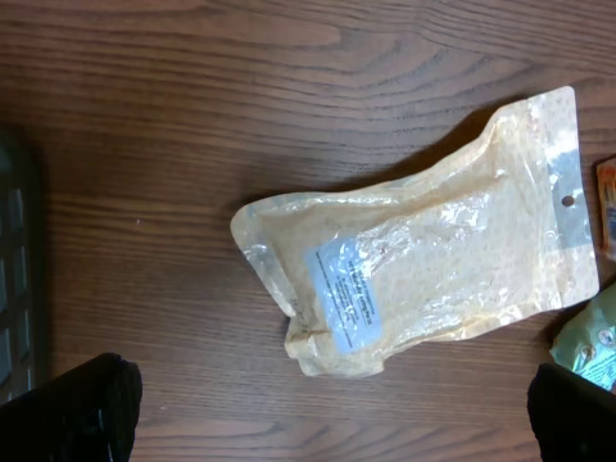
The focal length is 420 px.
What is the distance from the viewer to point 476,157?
0.845 ft

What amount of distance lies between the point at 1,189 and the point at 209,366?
0.17m

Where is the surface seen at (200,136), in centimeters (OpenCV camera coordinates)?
(-6.8, -6.0, 26.8)

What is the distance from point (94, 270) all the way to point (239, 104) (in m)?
0.15

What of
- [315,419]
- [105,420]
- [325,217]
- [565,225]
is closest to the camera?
[105,420]

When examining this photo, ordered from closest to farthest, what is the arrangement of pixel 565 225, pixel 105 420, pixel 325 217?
pixel 105 420 < pixel 325 217 < pixel 565 225

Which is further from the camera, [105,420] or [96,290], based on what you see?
[96,290]

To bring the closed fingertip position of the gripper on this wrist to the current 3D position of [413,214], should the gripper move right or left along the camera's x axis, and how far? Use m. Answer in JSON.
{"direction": "right", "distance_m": 0.061}

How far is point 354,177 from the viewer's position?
0.28 meters

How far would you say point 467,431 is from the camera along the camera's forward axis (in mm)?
336

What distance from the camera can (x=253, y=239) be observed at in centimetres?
25.6

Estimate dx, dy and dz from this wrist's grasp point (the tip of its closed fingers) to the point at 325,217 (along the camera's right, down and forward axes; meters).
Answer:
(0.007, -0.042, 0.158)

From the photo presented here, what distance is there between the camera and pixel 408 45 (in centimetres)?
26.3

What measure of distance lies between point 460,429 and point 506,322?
0.350ft

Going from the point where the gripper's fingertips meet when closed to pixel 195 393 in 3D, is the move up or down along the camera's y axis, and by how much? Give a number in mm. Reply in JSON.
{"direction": "down", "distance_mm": 86}

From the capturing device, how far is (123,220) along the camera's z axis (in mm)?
277

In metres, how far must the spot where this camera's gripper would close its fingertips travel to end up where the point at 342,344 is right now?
0.18

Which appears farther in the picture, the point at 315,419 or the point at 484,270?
the point at 315,419

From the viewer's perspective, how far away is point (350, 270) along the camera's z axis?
0.25 metres

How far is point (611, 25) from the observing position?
0.879 feet

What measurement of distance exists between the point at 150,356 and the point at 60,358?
61 mm

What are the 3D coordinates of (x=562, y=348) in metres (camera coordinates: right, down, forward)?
(0.192, 0.088, 0.301)

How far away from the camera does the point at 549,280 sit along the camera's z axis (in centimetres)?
29.0

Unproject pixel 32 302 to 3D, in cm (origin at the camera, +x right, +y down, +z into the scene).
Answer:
(-16.7, 4.3, 26.0)

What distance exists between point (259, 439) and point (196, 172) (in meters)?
0.21

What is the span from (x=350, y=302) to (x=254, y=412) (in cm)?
13.0

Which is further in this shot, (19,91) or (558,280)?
(558,280)
